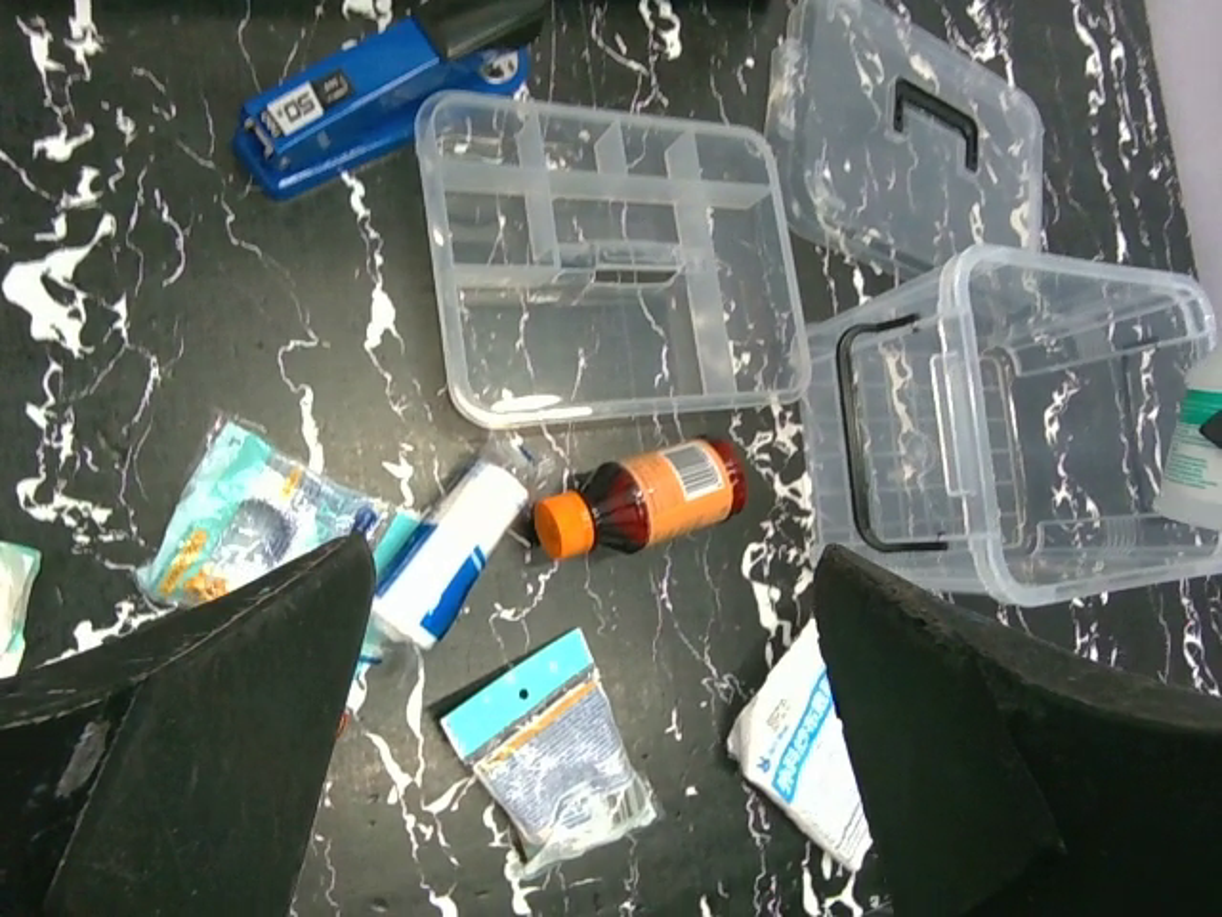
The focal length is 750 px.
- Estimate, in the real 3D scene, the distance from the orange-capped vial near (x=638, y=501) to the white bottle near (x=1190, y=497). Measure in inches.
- 9.2 inches
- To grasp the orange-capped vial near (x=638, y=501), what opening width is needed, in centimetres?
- 4.0 centimetres
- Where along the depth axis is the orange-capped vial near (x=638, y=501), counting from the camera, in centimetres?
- 33.5 centimetres
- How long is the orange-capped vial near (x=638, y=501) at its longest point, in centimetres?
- 10.3 centimetres
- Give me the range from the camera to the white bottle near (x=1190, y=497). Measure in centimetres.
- 31.1 centimetres
